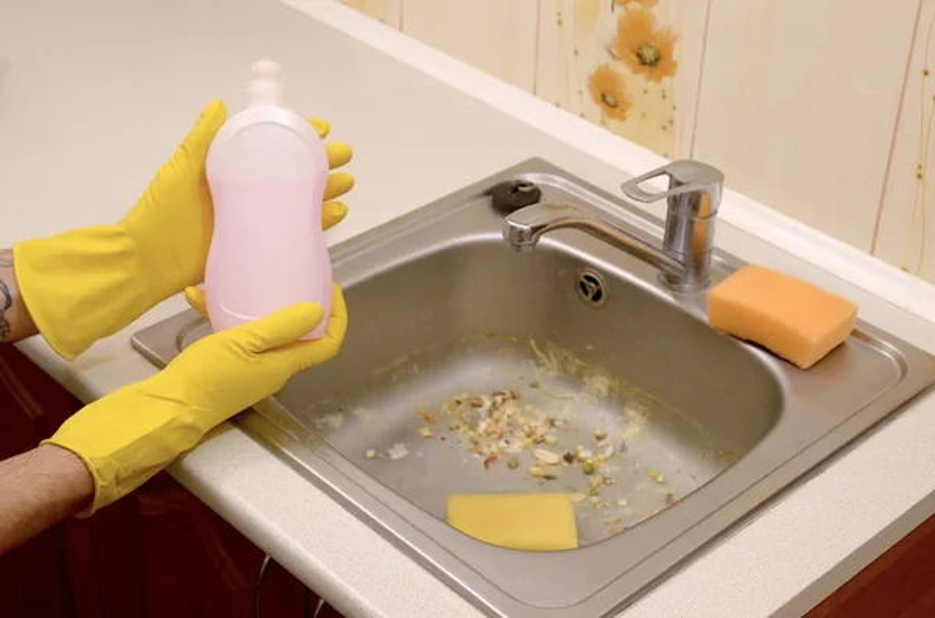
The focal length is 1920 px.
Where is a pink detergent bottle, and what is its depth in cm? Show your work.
Pixel: (267, 210)
Edges: (261, 316), (267, 61)
Size in pixels = sqrt((267 - 261)^2 + (316 - 61)^2) = 255 px
Physical size: about 20.3 cm
Distance = focal length * physical size / size in pixels = 1920 * 20.3 / 255 = 152.8 cm
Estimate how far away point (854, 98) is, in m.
1.668
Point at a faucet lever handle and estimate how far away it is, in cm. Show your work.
Pixel: (680, 182)
Edges: (620, 186), (723, 181)
Size in pixels = sqrt((723 - 620)^2 + (186 - 181)^2) = 103 px
Physical size: about 8.8 cm
Distance = focal length * physical size / size in pixels = 1920 * 8.8 / 103 = 164.0 cm
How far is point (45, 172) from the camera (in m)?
1.852
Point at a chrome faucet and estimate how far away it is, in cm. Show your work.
Pixel: (677, 237)
Edges: (504, 228), (714, 221)
Size in pixels = sqrt((714 - 504)^2 + (228 - 221)^2) = 210 px
Physical size: about 18.3 cm
Distance = focal length * physical size / size in pixels = 1920 * 18.3 / 210 = 167.3 cm
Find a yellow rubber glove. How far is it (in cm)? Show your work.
Pixel: (141, 248)
Edges: (31, 313), (328, 129)
Size in pixels = sqrt((328 - 31)^2 + (313 - 129)^2) = 349 px
Physical size: about 29.0 cm
Distance = focal length * physical size / size in pixels = 1920 * 29.0 / 349 = 159.5 cm
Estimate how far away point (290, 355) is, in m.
1.541
